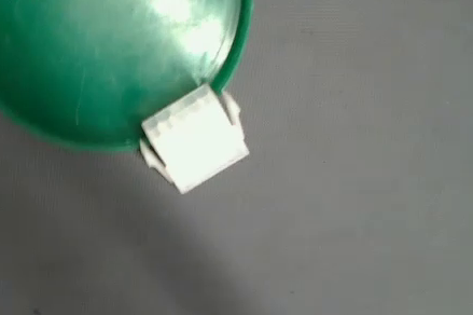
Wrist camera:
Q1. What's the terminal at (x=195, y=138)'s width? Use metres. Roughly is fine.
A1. 0.03 metres

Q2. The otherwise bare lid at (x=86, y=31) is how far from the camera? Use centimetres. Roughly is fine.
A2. 19 centimetres

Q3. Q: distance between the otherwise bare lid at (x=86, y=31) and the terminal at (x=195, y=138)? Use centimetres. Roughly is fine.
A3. 4 centimetres

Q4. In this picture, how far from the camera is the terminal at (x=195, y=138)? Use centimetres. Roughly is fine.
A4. 18 centimetres

